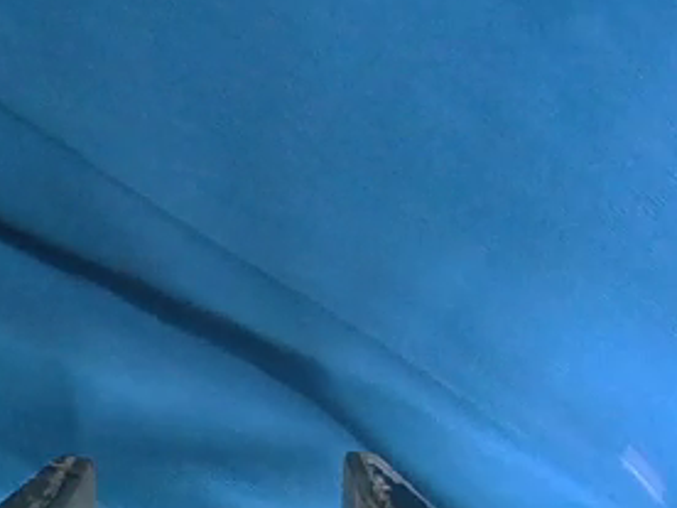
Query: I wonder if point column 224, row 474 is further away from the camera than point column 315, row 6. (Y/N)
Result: Y
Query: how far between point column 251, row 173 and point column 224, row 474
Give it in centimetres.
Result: approx 5.5 centimeters
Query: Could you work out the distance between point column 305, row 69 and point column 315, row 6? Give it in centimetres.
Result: Approximately 0.9 centimeters.
